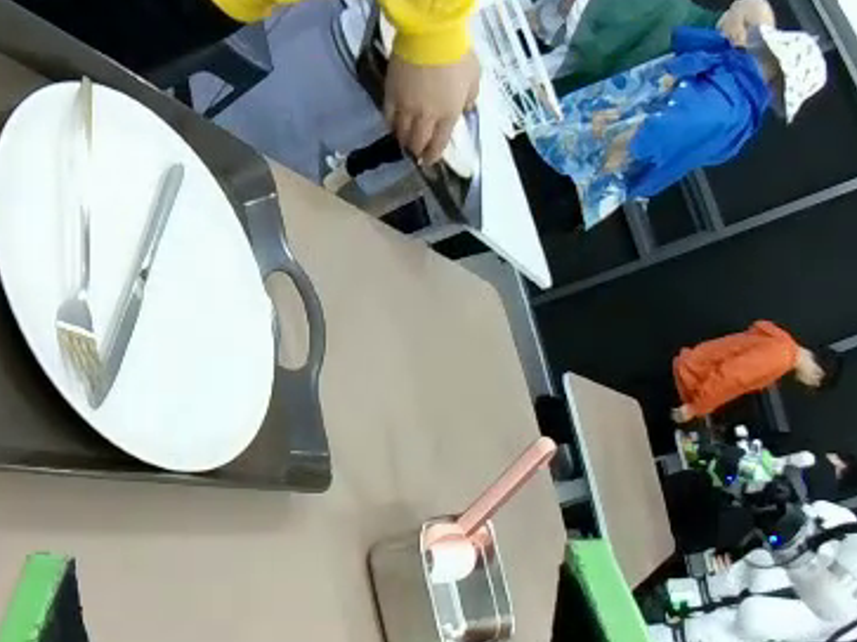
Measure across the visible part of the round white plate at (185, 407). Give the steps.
Real span ≈ 25.1 cm
Edges: (38, 91), (223, 462)
Apparent span = √((223 − 38)² + (462 − 91)²) = 415 px
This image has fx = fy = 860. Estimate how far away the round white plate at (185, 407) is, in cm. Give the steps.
Distance from the camera = focal length × real span ÷ apparent span = 860 × 25.1 ÷ 415 = 52.0 cm
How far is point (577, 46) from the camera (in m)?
2.33
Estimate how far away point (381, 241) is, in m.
0.95
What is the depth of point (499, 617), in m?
0.78
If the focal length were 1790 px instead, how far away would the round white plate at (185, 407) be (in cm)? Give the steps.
Distance from the camera = focal length × real span ÷ apparent span = 1790 × 25.1 ÷ 415 = 108.3 cm
